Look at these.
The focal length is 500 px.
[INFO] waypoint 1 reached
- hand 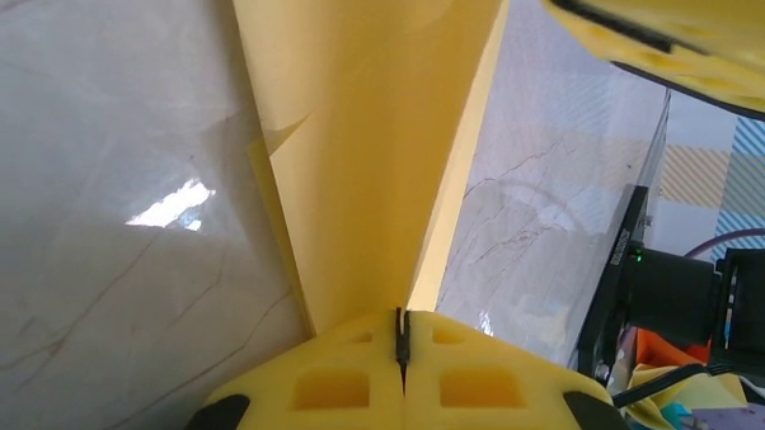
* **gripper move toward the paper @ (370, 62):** 1 centimeter left, 5 centimeters up, 1 centimeter forward.
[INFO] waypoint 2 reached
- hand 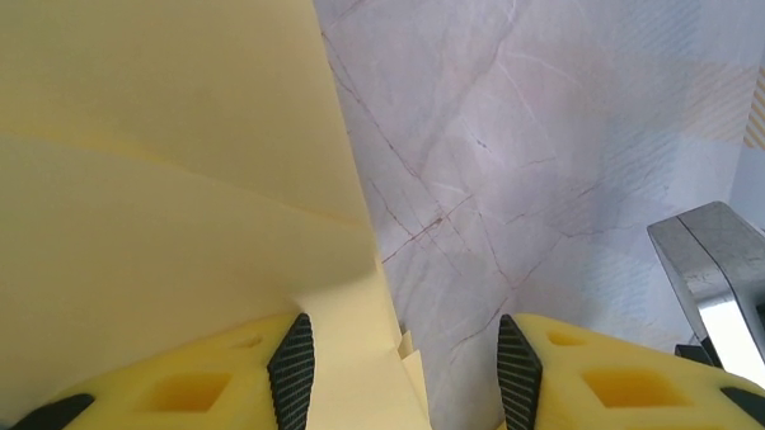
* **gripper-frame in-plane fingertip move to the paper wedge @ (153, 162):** 3 centimeters left, 4 centimeters up.
